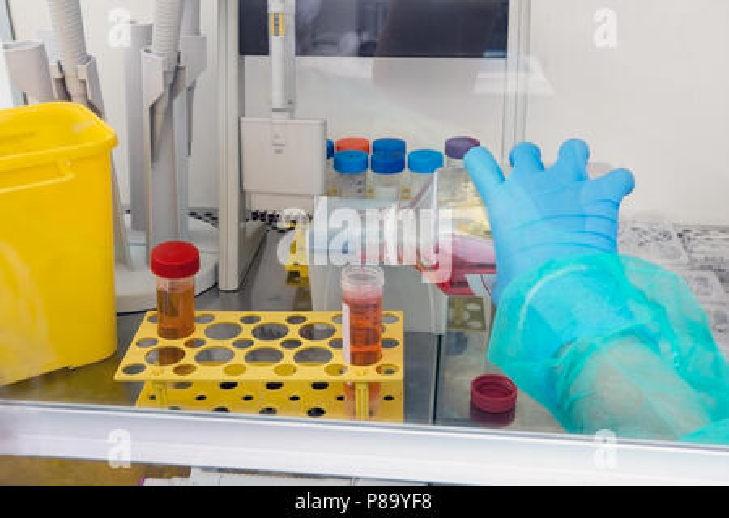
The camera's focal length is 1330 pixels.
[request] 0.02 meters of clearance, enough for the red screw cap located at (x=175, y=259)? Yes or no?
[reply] No
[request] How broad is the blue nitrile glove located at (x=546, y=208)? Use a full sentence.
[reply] To fit around the blue nitrile glove located at (x=546, y=208), the fingers should spread 0.091 meters.
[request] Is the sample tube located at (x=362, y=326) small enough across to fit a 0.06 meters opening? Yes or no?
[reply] Yes
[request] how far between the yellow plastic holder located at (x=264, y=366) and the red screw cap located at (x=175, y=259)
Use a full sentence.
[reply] The real-world distance between the yellow plastic holder located at (x=264, y=366) and the red screw cap located at (x=175, y=259) is approximately 0.129 meters.
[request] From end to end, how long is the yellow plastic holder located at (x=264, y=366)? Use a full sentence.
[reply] The object referred to as the yellow plastic holder located at (x=264, y=366) is roughly 0.199 meters long.
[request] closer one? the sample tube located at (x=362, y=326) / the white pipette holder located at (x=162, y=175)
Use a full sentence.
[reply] The sample tube located at (x=362, y=326) and the white pipette holder located at (x=162, y=175) differ in depth, and the closer of them is the sample tube.
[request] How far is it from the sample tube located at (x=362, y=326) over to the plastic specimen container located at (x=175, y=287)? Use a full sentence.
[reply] The distance separating the sample tube located at (x=362, y=326) and the plastic specimen container located at (x=175, y=287) is roughly 0.157 meters.
